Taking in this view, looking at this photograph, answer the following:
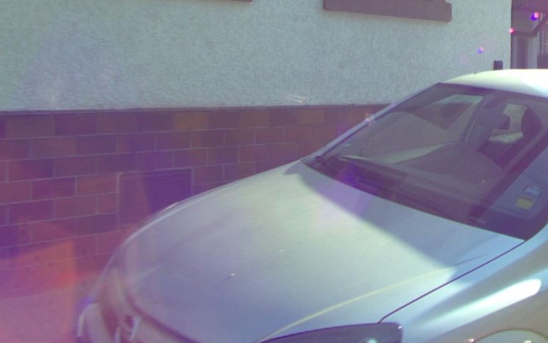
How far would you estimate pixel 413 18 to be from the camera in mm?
6011

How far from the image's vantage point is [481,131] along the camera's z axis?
397cm

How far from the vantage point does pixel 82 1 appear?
4.53 meters

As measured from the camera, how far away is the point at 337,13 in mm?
5567

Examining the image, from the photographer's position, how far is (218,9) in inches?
198

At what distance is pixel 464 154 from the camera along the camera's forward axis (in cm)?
396

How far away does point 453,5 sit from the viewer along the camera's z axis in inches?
242

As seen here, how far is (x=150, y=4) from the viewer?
4764 millimetres
